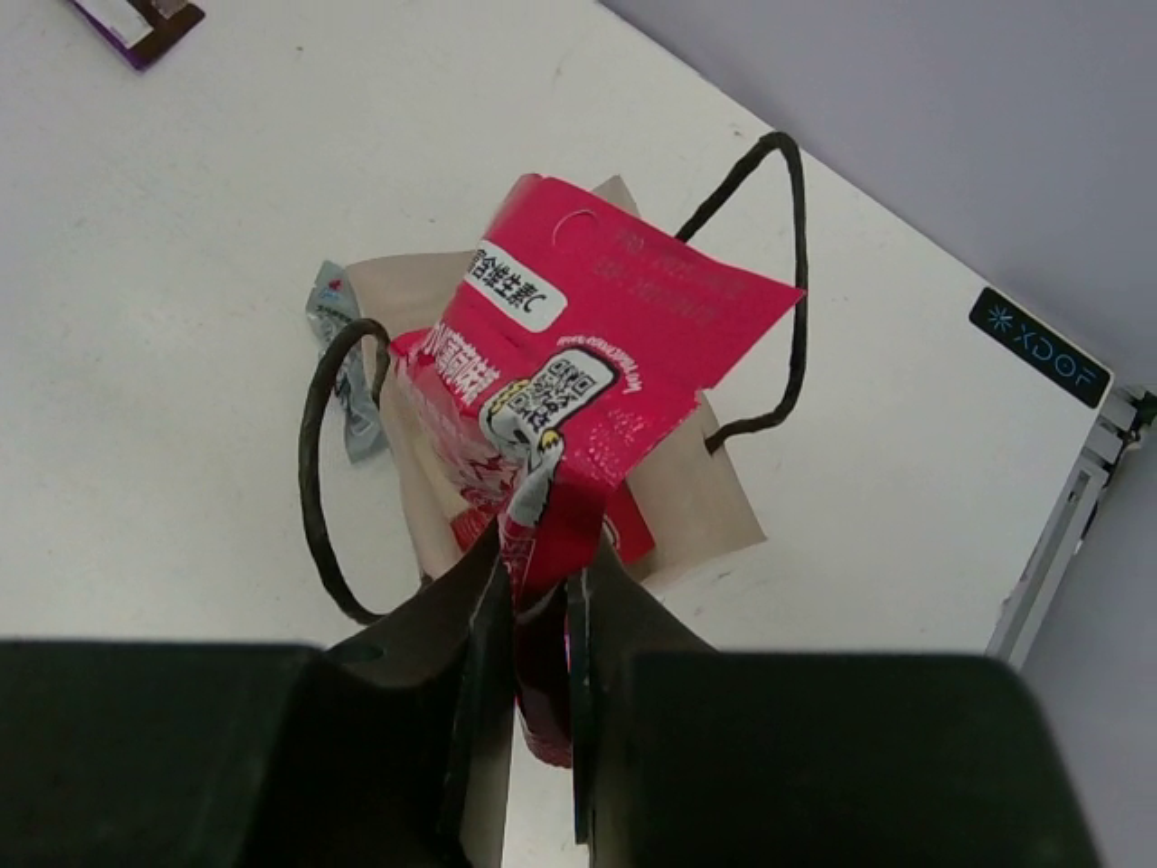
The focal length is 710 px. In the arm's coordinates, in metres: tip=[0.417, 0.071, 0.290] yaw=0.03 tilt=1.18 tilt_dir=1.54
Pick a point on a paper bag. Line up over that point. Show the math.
Paper bag: at (700, 519)
Going straight down, the gripper lands at: (549, 523)
Error right in the image ≈ 0.051 m
Error up in the image ≈ 0.012 m
Image right, in the arm's axes = (cos(yaw), sin(yaw)) = (cos(0.03), sin(0.03)) = (1.000, 0.030)
Image up, in the arm's axes = (-sin(yaw), cos(yaw)) = (-0.030, 1.000)
Move = error right × image right + error up × image up = 0.051 × (1.000, 0.030) + 0.012 × (-0.030, 1.000) = (0.051, 0.014) m
New position = tip + move = (0.417, 0.071) + (0.051, 0.014) = (0.468, 0.085) m
Length of the move = √(0.051² + 0.014²) = 0.053 m
Lined up before moving (within 0.02 m)? 0.053 ≥ 0.02, so no
